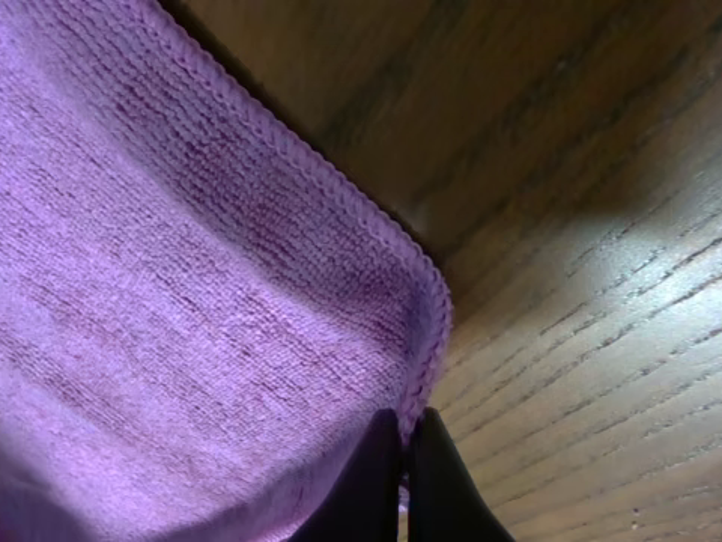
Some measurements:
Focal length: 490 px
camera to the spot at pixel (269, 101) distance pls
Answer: Around 8.7 centimeters
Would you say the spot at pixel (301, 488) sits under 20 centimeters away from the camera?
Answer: Yep
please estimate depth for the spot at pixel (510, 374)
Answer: Around 10.0 centimeters
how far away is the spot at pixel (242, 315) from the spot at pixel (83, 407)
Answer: Around 8.9 centimeters
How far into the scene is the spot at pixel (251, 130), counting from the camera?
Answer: Around 9.0 centimeters
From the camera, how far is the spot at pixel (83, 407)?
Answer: Around 16.9 centimeters
